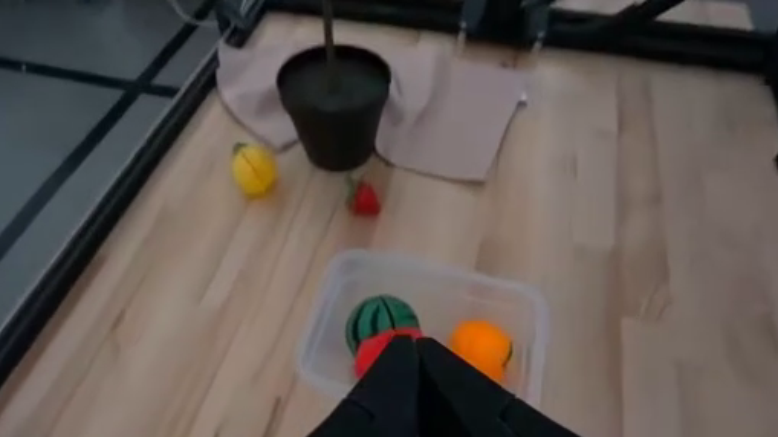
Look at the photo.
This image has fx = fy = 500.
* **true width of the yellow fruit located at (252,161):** 4.5 cm.
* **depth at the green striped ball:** 40.0 cm.
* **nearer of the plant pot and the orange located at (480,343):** The orange.
